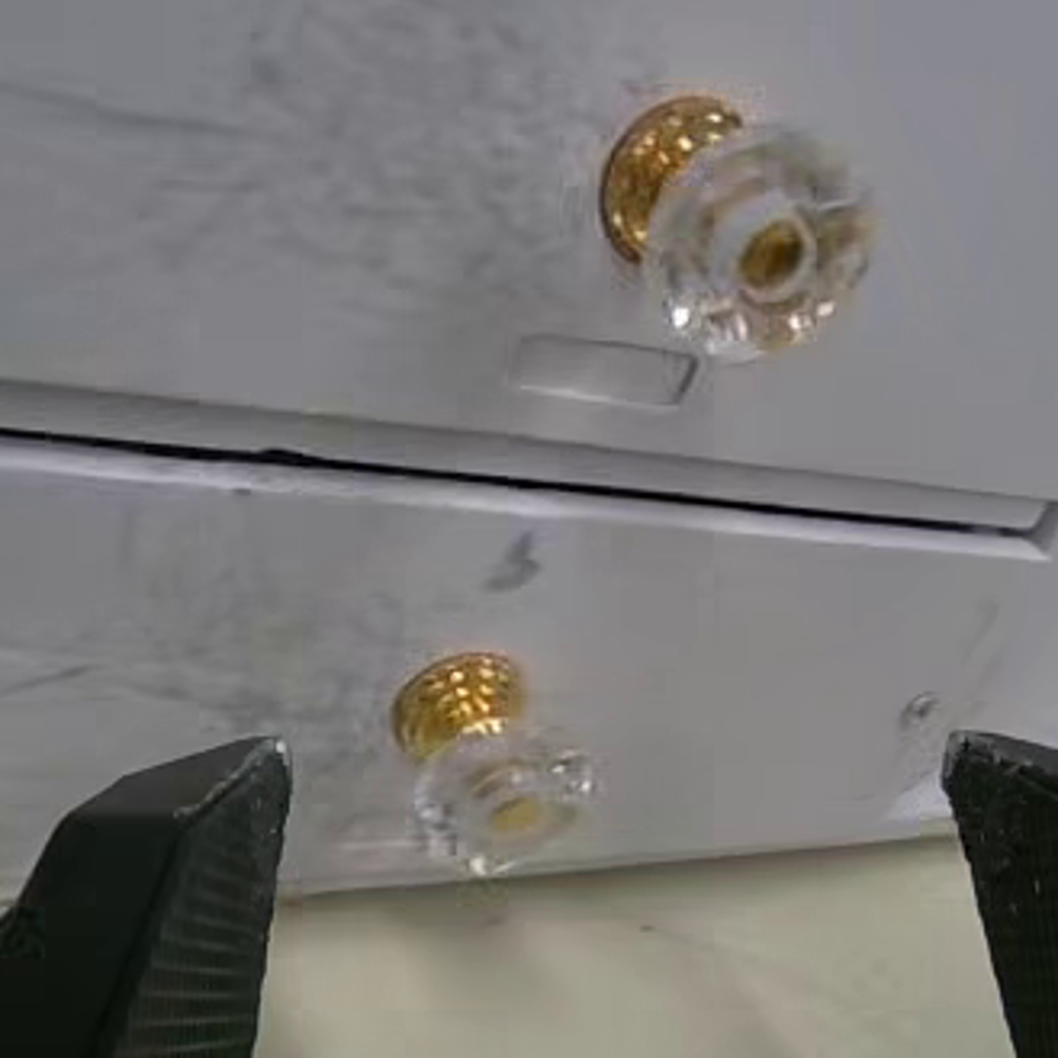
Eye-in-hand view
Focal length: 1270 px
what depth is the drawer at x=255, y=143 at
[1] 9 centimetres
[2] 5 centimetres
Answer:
[1] 9 centimetres
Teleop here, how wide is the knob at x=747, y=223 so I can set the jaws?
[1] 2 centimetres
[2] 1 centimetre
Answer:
[1] 2 centimetres
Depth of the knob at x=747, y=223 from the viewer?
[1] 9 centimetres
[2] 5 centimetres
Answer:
[1] 9 centimetres
